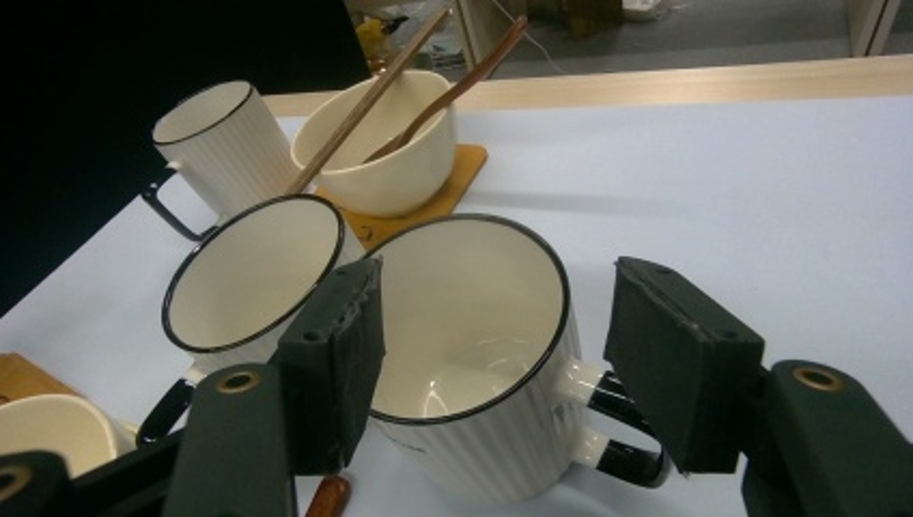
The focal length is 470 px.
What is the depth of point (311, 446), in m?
0.07
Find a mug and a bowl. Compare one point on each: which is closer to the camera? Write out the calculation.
Mug: pixel (455, 278), depth ≈ 21.1 cm
Bowl: pixel (382, 188), depth ≈ 30.0 cm
Compare the depths: 21.1 < 30.0
Closer to the camera: mug
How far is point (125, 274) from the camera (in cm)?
41.6
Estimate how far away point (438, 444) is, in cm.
14.4
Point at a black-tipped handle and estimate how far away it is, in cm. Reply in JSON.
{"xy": [169, 410], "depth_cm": 18.1}
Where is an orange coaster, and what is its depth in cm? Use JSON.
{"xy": [371, 229], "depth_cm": 34.7}
